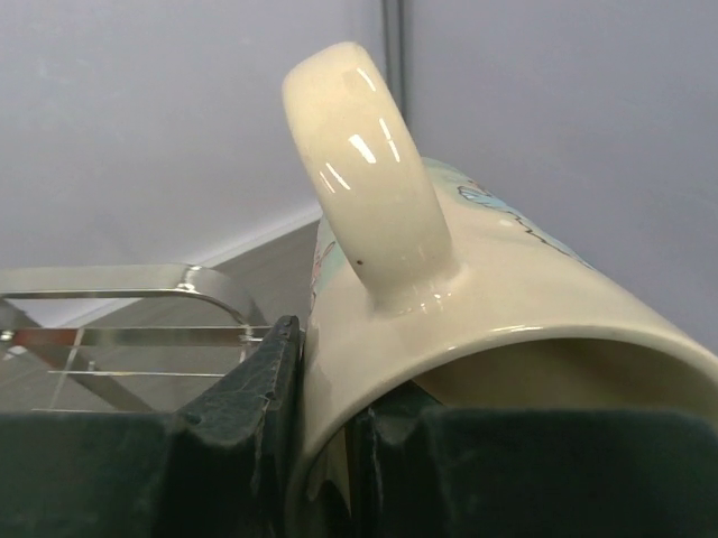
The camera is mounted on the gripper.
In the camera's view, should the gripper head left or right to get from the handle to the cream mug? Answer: right
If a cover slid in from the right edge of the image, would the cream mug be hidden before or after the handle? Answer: before
